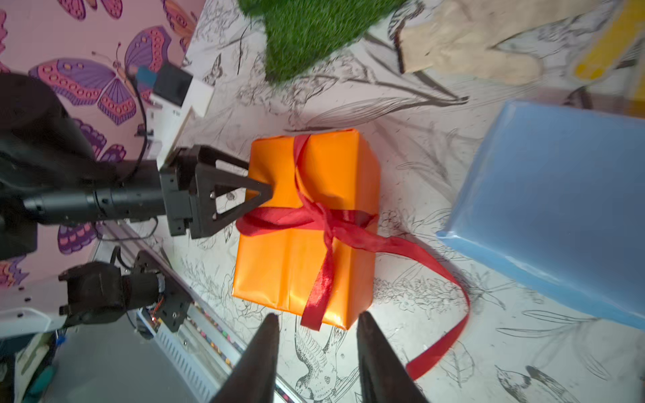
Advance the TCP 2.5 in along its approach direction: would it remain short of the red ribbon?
Yes
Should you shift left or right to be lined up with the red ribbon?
Right
